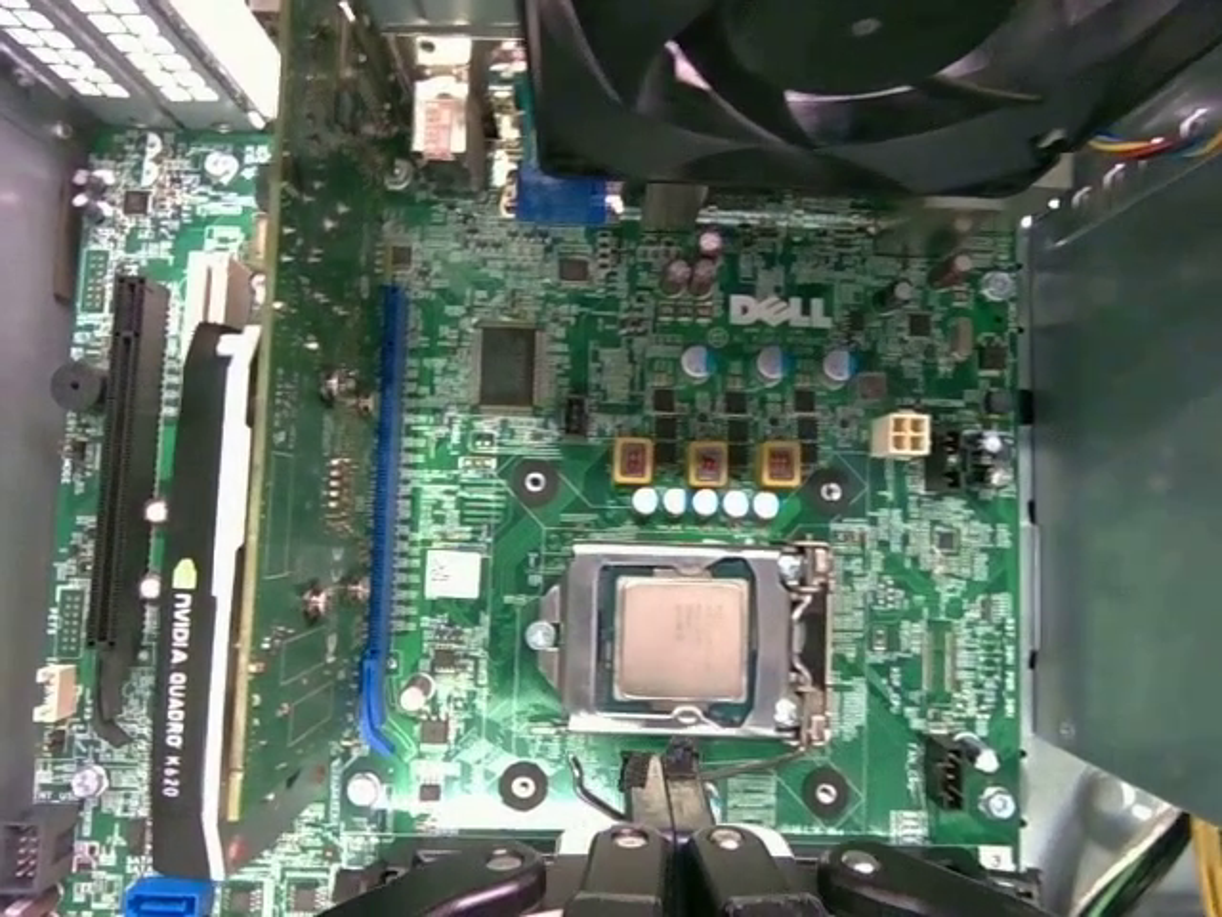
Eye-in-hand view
- Compute the norm of the vector from the black fan at pixel 860,86 to the cpu at pixel 682,640.
- 12.4 cm
- I'm trying to figure out if the black fan at pixel 860,86 or the green motherboard at pixel 575,344 is closer to the camera. Which?
- The black fan
- How wide does the hand have to open to take the cpu at pixel 682,640?
- 3.3 cm
- I need the actual distance from the metal-framed socket at pixel 802,640 to the green motherboard at pixel 575,344, not the on-screen one.
- 9.4 cm
- At what distance from the camera does the cpu at pixel 682,640 appear?
- 18.4 cm
